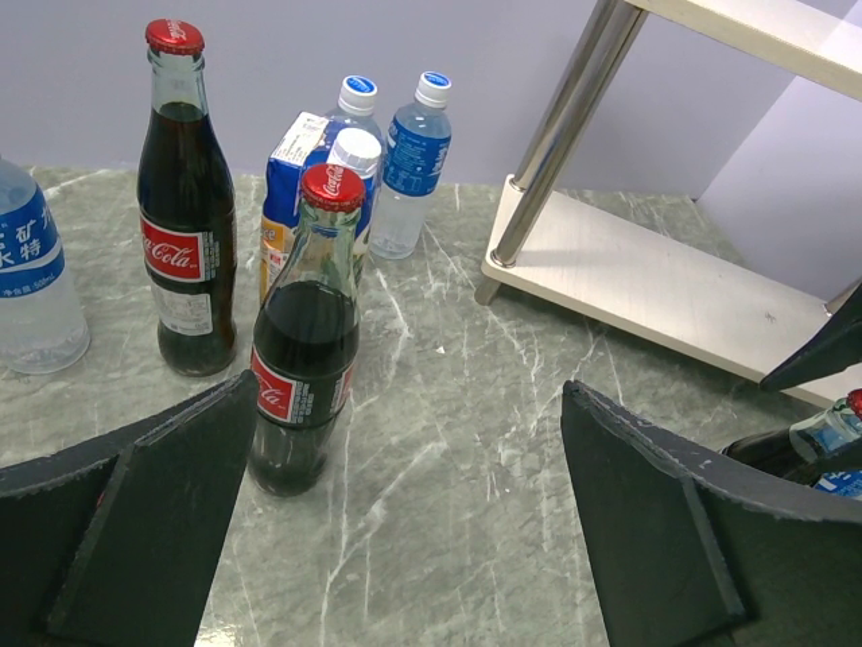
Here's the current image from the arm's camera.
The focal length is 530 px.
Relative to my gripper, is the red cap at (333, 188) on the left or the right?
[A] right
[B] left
[B]

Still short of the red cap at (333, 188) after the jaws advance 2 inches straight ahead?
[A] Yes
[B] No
[A]

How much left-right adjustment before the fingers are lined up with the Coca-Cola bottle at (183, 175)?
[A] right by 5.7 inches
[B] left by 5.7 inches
[B]

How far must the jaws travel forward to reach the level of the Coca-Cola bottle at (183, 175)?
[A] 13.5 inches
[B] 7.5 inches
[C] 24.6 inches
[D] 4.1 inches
[B]

